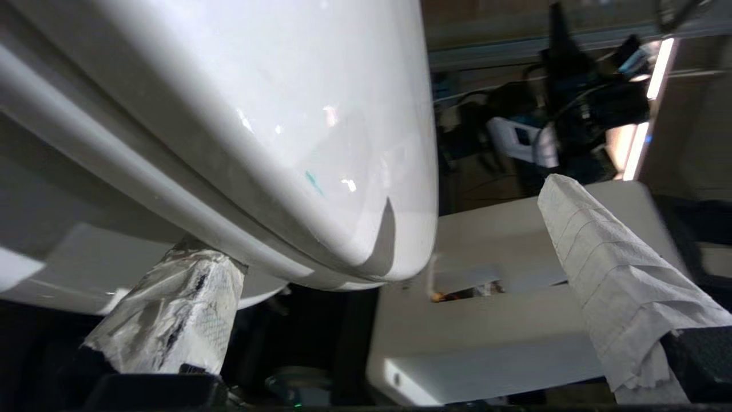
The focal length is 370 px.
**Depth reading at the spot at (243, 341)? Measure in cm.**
I'd say 50 cm.

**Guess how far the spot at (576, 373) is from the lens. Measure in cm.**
34 cm, roughly.

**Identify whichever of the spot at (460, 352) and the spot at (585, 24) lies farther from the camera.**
The spot at (585, 24) is the farther one.

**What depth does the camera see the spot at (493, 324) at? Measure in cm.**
The camera is 32 cm from the spot at (493, 324).

